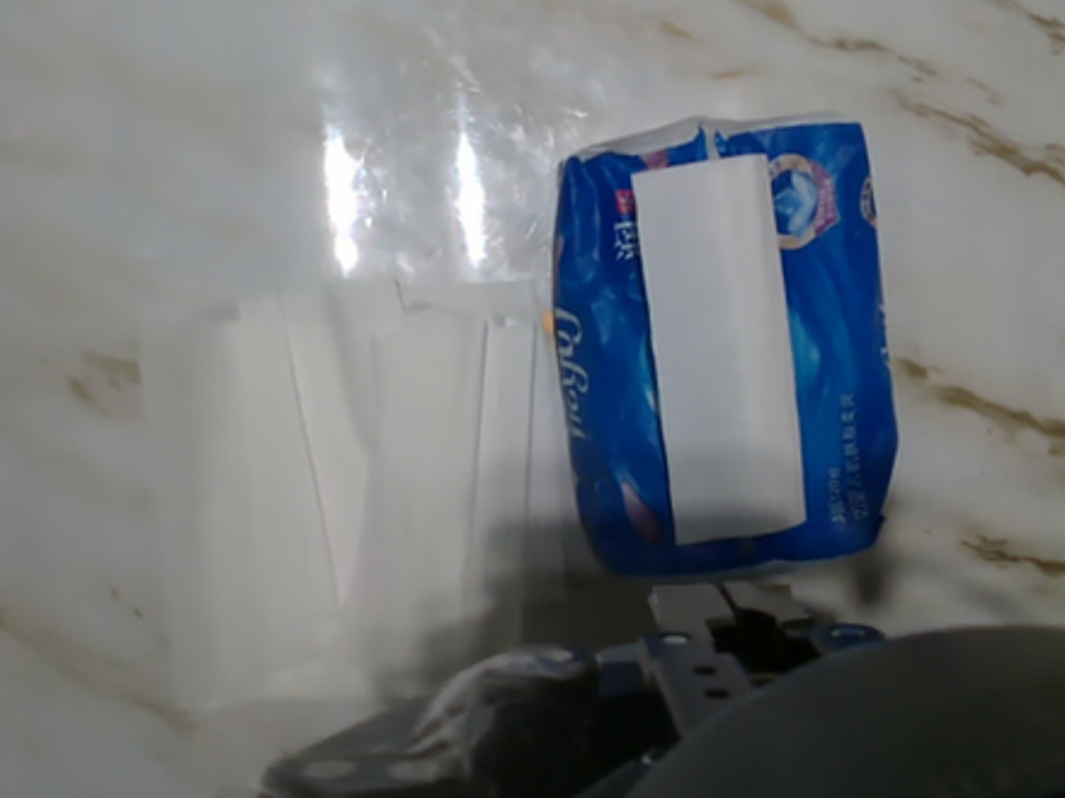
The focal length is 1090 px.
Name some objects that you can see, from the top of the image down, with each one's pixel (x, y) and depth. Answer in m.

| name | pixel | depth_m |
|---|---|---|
| blue tissue pack | [821, 173] | 0.353 |
| white tissue | [709, 236] | 0.325 |

